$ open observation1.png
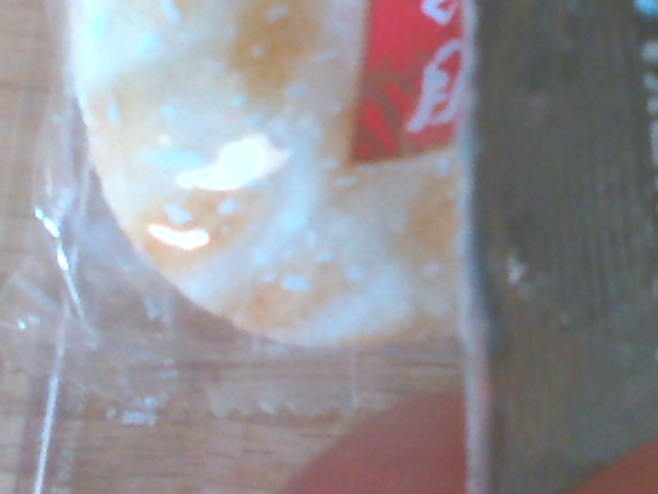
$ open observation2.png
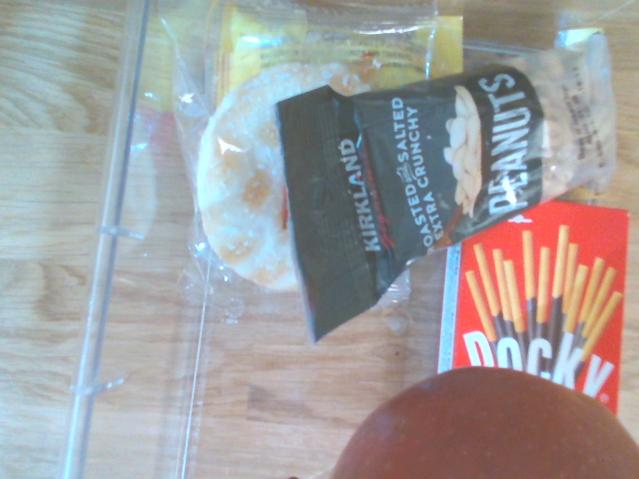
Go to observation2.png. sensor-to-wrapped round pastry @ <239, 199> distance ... 198 mm
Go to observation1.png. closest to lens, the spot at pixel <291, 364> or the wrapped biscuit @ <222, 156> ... the wrapped biscuit @ <222, 156>
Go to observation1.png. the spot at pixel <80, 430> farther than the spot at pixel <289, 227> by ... 51 mm
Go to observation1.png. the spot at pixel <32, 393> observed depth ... 182 mm
